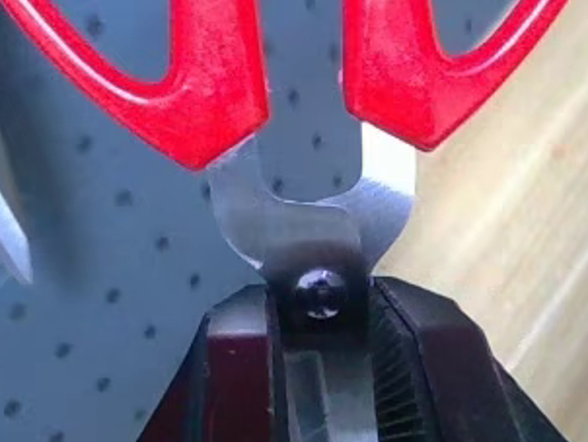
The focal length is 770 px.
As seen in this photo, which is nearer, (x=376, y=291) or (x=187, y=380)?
(x=187, y=380)

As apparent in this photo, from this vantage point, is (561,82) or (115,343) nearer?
(115,343)

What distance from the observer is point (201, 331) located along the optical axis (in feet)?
0.27

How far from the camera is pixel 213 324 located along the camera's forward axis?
0.278ft

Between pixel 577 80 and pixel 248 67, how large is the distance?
0.883 feet

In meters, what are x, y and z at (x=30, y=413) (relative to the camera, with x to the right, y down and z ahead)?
(-0.090, 0.066, 0.254)

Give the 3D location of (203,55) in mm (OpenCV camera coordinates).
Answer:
(-10, -19, 87)

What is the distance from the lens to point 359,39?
89 mm

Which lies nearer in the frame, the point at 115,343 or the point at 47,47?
the point at 47,47

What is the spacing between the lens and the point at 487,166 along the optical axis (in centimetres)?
31.5

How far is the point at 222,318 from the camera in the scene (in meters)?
0.09

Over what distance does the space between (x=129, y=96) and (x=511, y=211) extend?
23.4 cm

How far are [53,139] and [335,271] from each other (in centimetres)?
14.8

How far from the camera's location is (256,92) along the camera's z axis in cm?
9.0

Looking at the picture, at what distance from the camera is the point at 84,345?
0.852ft

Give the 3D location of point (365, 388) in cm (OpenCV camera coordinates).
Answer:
(0.9, 2.2, 10.2)

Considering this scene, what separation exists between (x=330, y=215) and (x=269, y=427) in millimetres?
37

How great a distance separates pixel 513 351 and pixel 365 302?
0.589 feet

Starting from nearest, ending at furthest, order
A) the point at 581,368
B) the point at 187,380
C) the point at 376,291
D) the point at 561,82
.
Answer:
1. the point at 187,380
2. the point at 376,291
3. the point at 581,368
4. the point at 561,82

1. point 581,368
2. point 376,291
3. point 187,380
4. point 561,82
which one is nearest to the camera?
point 187,380

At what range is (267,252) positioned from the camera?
99 mm

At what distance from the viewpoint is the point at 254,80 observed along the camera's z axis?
0.293 feet

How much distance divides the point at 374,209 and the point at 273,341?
2.5 cm
